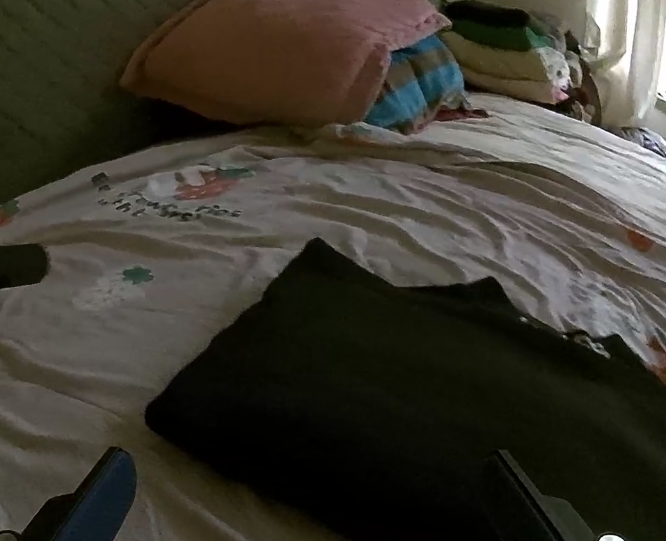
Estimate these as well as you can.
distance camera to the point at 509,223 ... 0.49m
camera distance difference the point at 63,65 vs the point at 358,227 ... 0.10m
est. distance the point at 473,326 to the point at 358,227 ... 0.18m
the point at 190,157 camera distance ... 0.60m
